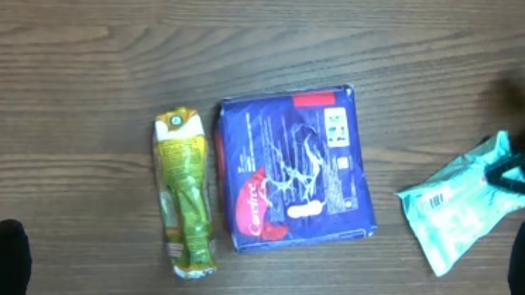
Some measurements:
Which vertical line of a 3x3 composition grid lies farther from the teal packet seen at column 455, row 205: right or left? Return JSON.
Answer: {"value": "left"}
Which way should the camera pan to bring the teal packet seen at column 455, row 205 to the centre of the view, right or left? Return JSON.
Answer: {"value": "right"}
